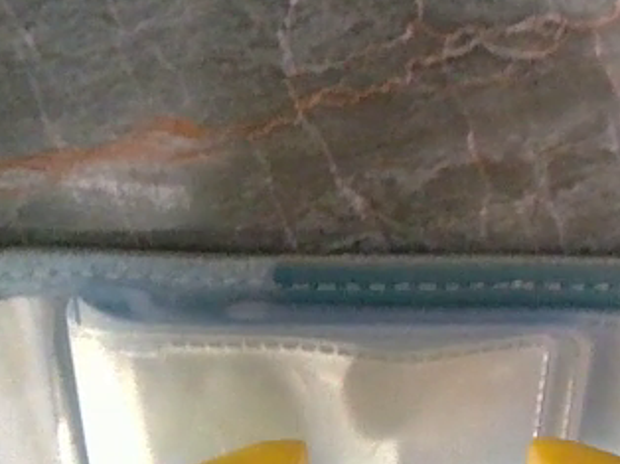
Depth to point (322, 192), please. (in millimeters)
94
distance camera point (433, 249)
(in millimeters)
96
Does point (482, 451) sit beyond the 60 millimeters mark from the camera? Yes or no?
Yes.
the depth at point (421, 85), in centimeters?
8.6
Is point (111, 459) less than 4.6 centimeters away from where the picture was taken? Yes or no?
No.
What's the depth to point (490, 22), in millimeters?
82
